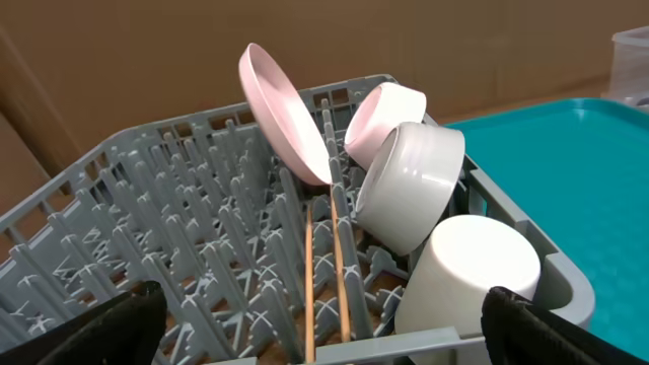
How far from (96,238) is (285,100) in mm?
308

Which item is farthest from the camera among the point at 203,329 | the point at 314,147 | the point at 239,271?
the point at 314,147

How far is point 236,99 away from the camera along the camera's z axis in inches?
23.40

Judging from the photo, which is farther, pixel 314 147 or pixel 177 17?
pixel 177 17

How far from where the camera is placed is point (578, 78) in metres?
0.582

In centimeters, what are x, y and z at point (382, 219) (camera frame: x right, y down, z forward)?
(4.4, 2.7, 25.2)

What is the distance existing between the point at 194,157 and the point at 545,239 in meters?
0.539

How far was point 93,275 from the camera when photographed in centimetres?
34.4

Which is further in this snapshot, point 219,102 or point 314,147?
point 219,102

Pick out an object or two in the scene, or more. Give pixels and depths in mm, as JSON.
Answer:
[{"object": "cup", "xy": [472, 269], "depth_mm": 168}]

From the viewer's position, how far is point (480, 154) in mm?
457

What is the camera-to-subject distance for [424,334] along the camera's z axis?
15.0 cm

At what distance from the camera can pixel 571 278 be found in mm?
160

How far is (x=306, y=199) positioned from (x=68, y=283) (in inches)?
11.10

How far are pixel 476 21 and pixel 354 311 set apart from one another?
52.0 centimetres

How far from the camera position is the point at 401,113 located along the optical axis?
0.361 m

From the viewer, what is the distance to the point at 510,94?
1.951ft

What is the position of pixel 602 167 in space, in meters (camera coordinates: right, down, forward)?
(0.324, -0.018, 0.380)
